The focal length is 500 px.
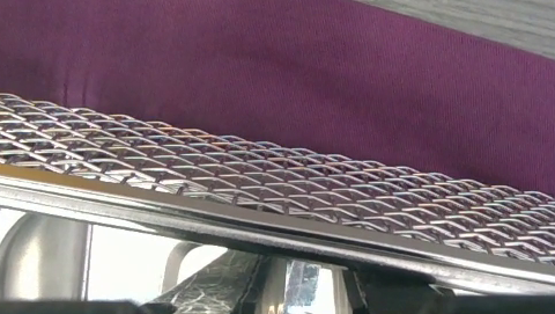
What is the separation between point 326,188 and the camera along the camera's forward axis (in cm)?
11.1

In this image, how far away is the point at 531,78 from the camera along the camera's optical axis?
0.462ft

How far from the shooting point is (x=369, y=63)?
0.14 metres

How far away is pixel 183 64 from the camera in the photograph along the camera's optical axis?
0.14 meters

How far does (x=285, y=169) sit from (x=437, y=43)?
2.32 inches

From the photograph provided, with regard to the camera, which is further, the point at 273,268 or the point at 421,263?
the point at 273,268

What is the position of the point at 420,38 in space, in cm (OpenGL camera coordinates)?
(4.1, 3.3, -13.9)

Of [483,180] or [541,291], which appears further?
[483,180]

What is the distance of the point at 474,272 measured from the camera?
0.08 m

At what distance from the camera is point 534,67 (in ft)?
0.46

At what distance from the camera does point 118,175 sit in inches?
3.66

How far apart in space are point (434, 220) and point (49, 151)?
0.255 feet

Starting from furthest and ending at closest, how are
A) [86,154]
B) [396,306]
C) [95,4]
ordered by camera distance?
[95,4]
[86,154]
[396,306]

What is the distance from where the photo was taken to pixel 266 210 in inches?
3.60

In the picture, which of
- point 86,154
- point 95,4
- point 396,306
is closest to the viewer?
point 396,306

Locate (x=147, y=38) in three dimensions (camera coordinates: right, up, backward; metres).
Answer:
(-0.036, 0.033, -0.143)

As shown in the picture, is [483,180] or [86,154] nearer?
[86,154]

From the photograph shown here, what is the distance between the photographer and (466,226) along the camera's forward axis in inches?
4.04

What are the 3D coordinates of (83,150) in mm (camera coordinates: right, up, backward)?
(-39, 1, -105)

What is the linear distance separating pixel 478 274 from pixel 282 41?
84 millimetres

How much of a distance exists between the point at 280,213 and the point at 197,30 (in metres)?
0.07

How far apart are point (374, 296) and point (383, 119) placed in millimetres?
77

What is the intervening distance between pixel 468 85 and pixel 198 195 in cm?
9.1
